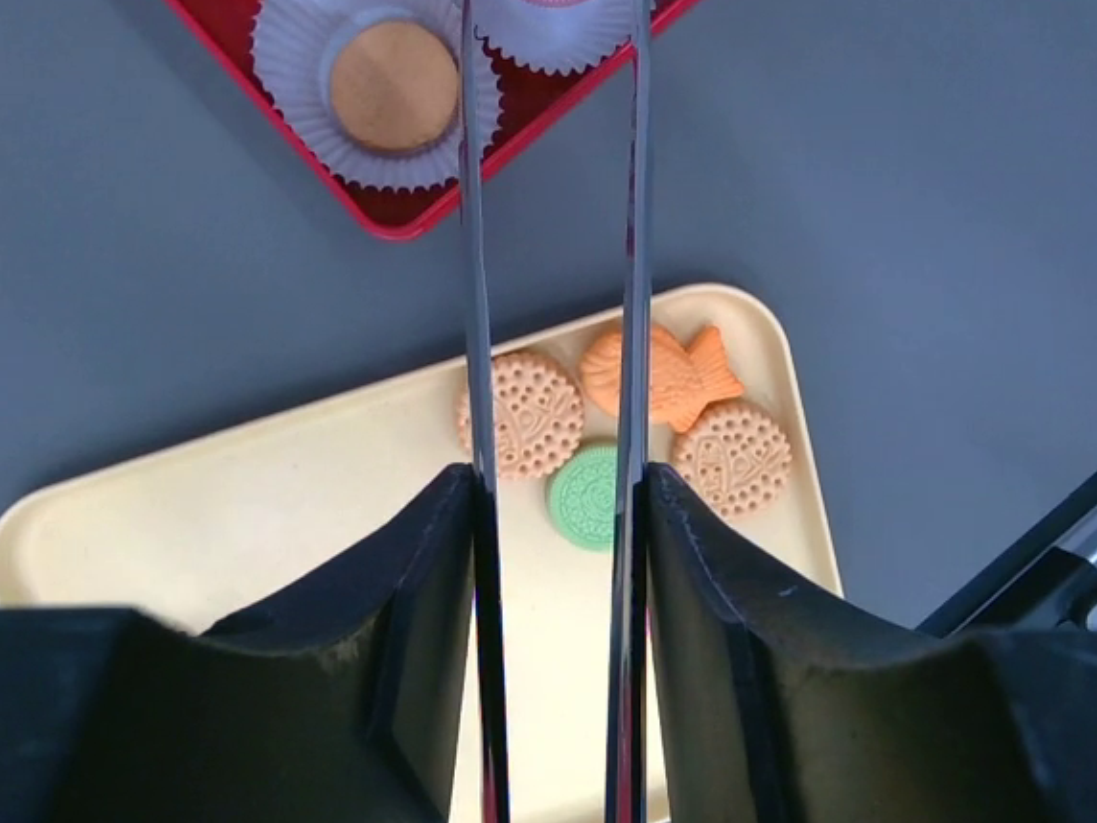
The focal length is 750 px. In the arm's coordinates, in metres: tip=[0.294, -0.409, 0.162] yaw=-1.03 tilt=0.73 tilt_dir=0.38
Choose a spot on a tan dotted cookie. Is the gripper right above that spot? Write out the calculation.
Tan dotted cookie: pixel (537, 403)
Spot straight below the gripper: (516, 386)
Error right in the picture ≈ 0.008 m
Error up in the picture ≈ -0.007 m
Picture right, in the arm's axes = (cos(yaw), sin(yaw)) = (cos(-1.03), sin(-1.03)) = (0.515, -0.857)
Picture up, in the arm's axes = (-sin(yaw), cos(yaw)) = (0.857, 0.515)
Move = error right × picture right + error up × picture up = 0.008 × (0.515, -0.857) + (-0.007) × (0.857, 0.515) = (-0.002, -0.010) m
Target = tip + move = (0.294, -0.409) + (-0.002, -0.010) = (0.292, -0.419) m
Distance to move = √((-0.002)² + (-0.010)²) = 0.010 m
Lined up (within 0.02 m)? 0.010 < 0.02, so yes
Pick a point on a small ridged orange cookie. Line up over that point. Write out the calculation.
Small ridged orange cookie: pixel (394, 83)
Spot straight below the gripper: (516, 386)
Error right in the picture ≈ -0.039 m
Error up in the picture ≈ 0.105 m
Picture right, in the arm's axes = (cos(yaw), sin(yaw)) = (cos(-1.03), sin(-1.03)) = (0.515, -0.857)
Picture up, in the arm's axes = (-sin(yaw), cos(yaw)) = (0.857, 0.515)
Move = error right × picture right + error up × picture up = -0.039 × (0.515, -0.857) + 0.105 × (0.857, 0.515) = (0.070, 0.087) m
Target = tip + move = (0.294, -0.409) + (0.070, 0.087) = (0.364, -0.322) m
Distance to move = √(0.070² + 0.087²) = 0.112 m
Lined up already (within 0.02 m)? 0.112 ≥ 0.02, so no
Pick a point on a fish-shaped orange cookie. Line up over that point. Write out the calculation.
Fish-shaped orange cookie: pixel (691, 376)
Spot straight below the gripper: (516, 386)
Error right in the picture ≈ 0.065 m
Error up in the picture ≈ 0.002 m
Picture right, in the arm's axes = (cos(yaw), sin(yaw)) = (cos(-1.03), sin(-1.03)) = (0.515, -0.857)
Picture up, in the arm's axes = (-sin(yaw), cos(yaw)) = (0.857, 0.515)
Move = error right × picture right + error up × picture up = 0.065 × (0.515, -0.857) + 0.002 × (0.857, 0.515) = (0.035, -0.055) m
Target = tip + move = (0.294, -0.409) + (0.035, -0.055) = (0.329, -0.464) m
Distance to move = √(0.035² + (-0.055)²) = 0.065 m
Lined up already (within 0.02 m)? 0.065 ≥ 0.02, so no
